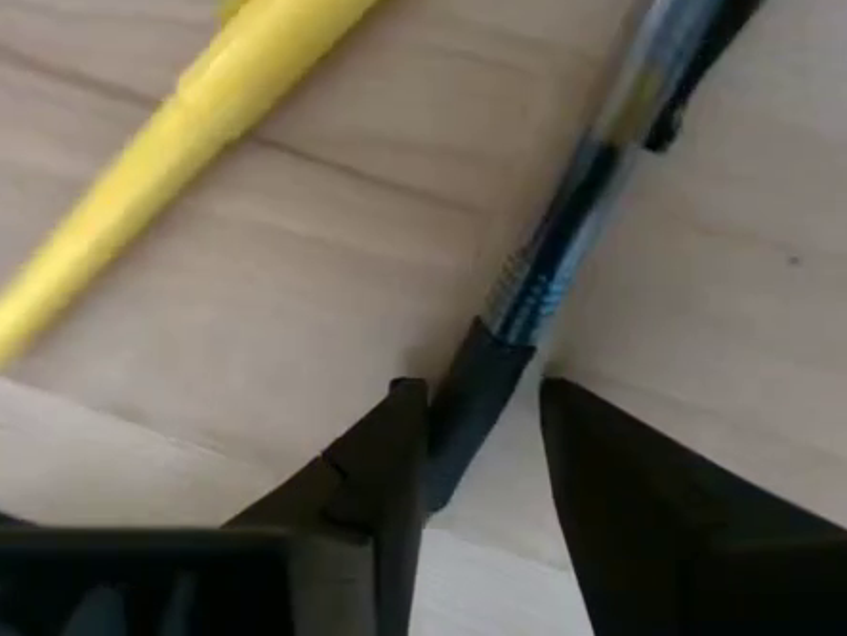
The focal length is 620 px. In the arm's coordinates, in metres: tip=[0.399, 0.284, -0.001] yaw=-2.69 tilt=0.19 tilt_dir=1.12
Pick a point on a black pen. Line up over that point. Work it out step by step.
Black pen: at (615, 148)
Where the gripper would land: (487, 398)
Error right in the image: about 0.015 m
Error up in the image: about 0.047 m
Image right, in the arm's axes = (cos(yaw), sin(yaw)) = (cos(-2.69), sin(-2.69)) = (-0.900, -0.436)
Image up, in the arm's axes = (-sin(yaw), cos(yaw)) = (0.436, -0.900)
Move = error right * image right + error up * image up = 0.015 * (-0.900, -0.436) + 0.047 * (0.436, -0.900) = (0.007, -0.049) m
Target = tip + move = (0.399, 0.284) + (0.007, -0.049) = (0.406, 0.235) m
Length of the move = sqrt(0.007^2 + (-0.049)^2) = 0.049 m
Lined up before the move (within 0.02 m)? 0.049 >= 0.02, so no
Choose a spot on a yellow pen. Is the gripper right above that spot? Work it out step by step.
Yellow pen: at (189, 123)
Where the gripper would land: (487, 398)
Error right in the image: about -0.041 m
Error up in the image: about 0.049 m
Image right, in the arm's axes = (cos(yaw), sin(yaw)) = (cos(-2.69), sin(-2.69)) = (-0.900, -0.436)
Image up, in the arm's axes = (-sin(yaw), cos(yaw)) = (0.436, -0.900)
Move = error right * image right + error up * image up = -0.041 * (-0.900, -0.436) + 0.049 * (0.436, -0.900) = (0.058, -0.026) m
Target = tip + move = (0.399, 0.284) + (0.058, -0.026) = (0.457, 0.258) m
Length of the move = sqrt(0.058^2 + (-0.026)^2) = 0.064 m
Lined up (within 0.02 m)? 0.064 >= 0.02, so no
